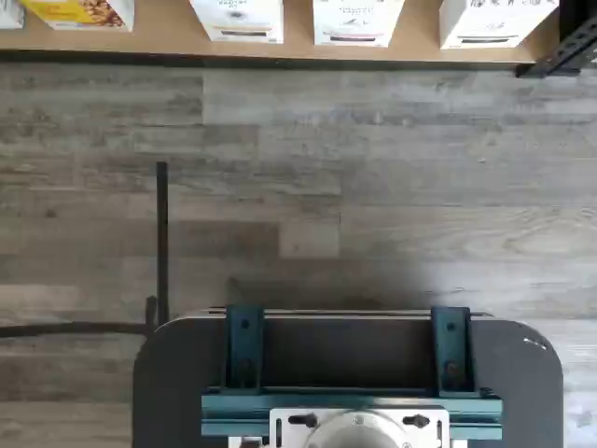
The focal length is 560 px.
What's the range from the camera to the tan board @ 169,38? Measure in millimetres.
926 millimetres
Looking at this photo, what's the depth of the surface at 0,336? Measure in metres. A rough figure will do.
1.00 metres
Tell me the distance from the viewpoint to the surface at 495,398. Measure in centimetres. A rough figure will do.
60 centimetres
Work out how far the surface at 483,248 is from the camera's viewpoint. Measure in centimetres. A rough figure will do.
98 centimetres
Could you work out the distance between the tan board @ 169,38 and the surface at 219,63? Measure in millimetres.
92 millimetres
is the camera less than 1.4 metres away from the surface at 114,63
Yes
